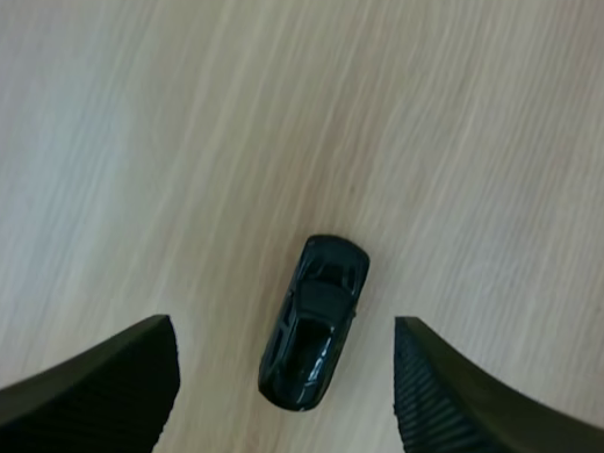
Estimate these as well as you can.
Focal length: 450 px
Q1. How wide is the car, so I know how far to open the claw?
A1. About 27 mm

Q2. Guess the length of the car.
A2. About 69 mm

Q3. Depth to the car, please.
A3. About 169 mm

